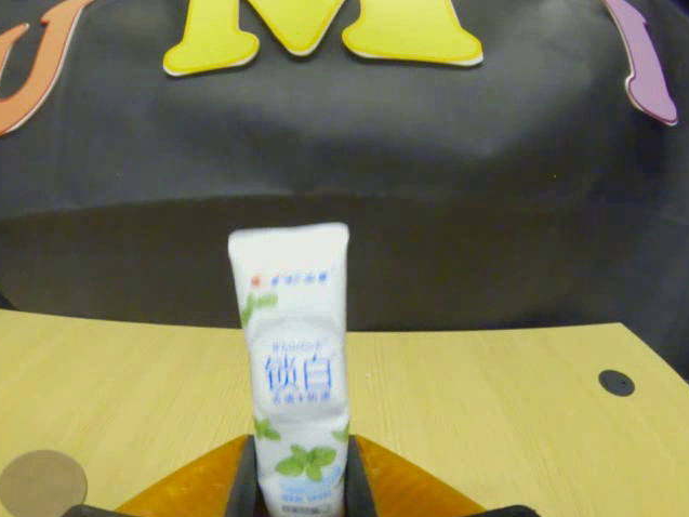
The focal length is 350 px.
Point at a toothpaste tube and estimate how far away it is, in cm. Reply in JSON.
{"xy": [296, 384], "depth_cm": 11.0}
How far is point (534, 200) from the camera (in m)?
0.319
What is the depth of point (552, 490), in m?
0.179
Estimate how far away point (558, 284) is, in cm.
37.7
